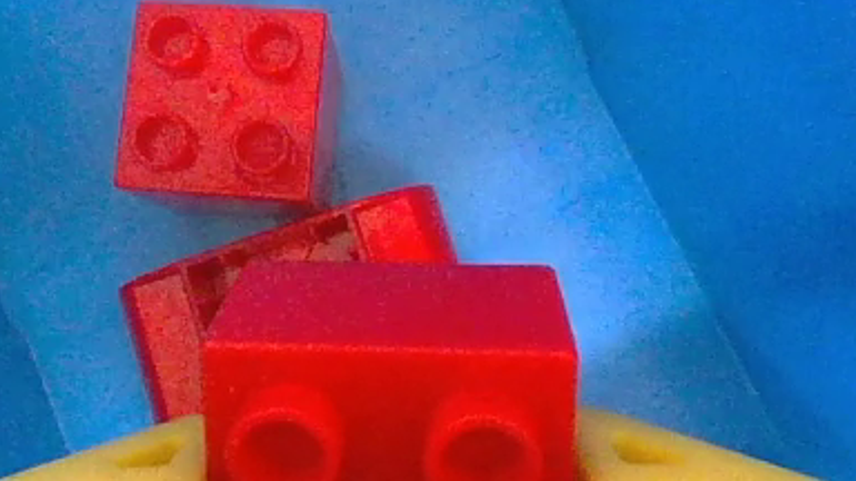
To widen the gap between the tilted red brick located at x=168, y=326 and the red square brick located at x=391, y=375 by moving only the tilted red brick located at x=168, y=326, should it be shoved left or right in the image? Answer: Left
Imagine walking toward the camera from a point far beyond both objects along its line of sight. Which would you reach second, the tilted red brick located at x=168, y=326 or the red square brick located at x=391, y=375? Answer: The red square brick
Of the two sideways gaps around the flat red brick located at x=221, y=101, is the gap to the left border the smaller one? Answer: Yes
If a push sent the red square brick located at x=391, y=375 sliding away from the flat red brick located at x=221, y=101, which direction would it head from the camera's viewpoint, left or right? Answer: Right
